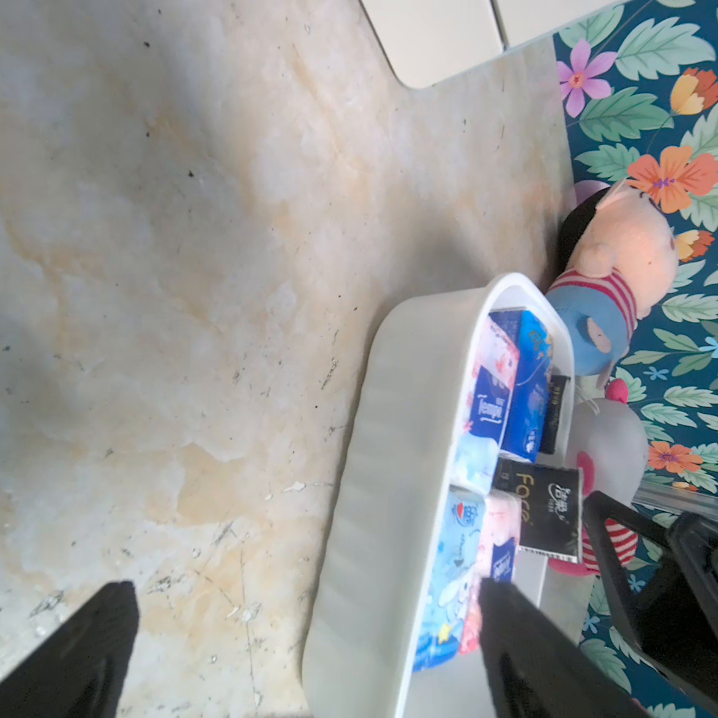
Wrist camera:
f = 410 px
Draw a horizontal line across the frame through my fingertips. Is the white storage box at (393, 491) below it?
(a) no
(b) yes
(a)

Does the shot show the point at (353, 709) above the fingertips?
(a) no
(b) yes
(a)

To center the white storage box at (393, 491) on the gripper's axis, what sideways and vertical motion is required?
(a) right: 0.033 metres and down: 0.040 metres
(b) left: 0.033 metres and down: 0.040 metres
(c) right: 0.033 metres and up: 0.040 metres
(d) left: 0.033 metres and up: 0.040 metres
(a)

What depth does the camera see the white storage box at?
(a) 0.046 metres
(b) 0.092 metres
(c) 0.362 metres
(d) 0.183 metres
(d)

